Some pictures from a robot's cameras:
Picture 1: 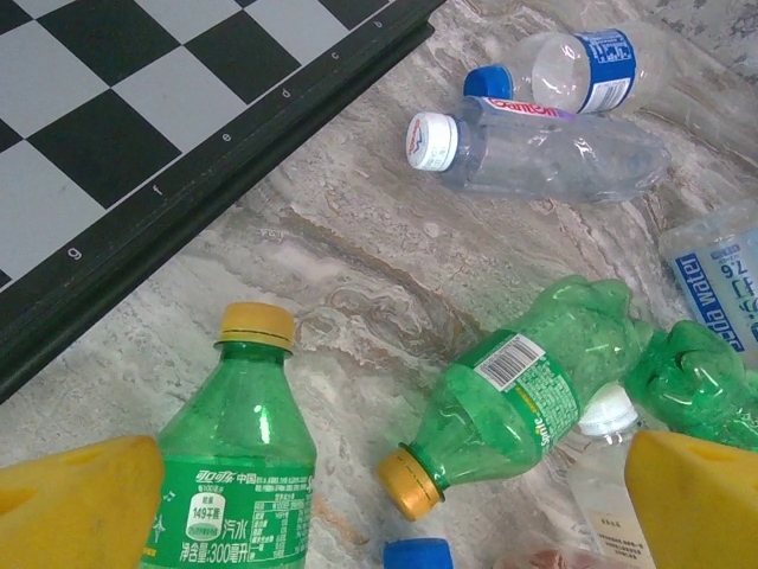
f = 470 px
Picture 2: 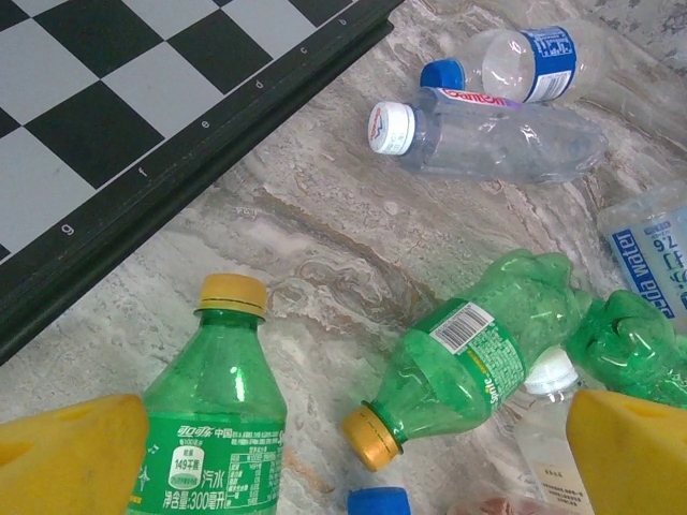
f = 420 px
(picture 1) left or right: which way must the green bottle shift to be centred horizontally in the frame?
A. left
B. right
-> B
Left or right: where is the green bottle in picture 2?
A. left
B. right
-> A
